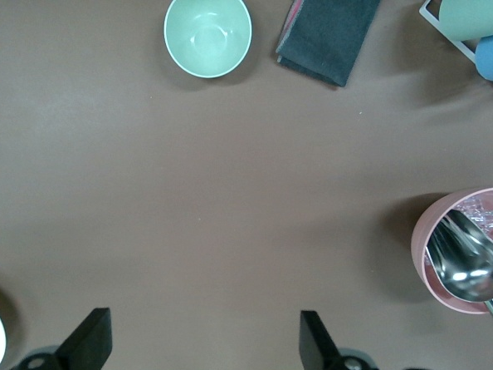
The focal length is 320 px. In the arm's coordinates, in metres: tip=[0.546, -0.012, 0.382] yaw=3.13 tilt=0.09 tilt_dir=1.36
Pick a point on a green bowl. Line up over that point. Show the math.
Green bowl: pixel (208, 34)
Spot straight below the gripper: (224, 190)
Offset right in the picture ≈ -0.019 m
Offset up in the picture ≈ 0.239 m
Picture right, in the arm's axes = (cos(yaw), sin(yaw)) = (cos(3.13), sin(3.13)) = (-1.000, 0.012)
Picture up, in the arm's axes = (-sin(yaw), cos(yaw)) = (-0.012, -1.000)
Move = offset right × picture right + offset up × picture up = -0.019 × (-1.000, 0.012) + 0.239 × (-0.012, -1.000) = (0.016, -0.239) m
Goal = tip + move = (0.546, -0.012) + (0.016, -0.239) = (0.562, -0.251) m
Distance to move = √(0.016² + (-0.239)²) = 0.240 m
Lined up before the move (within 0.02 m)? 0.240 ≥ 0.02, so no
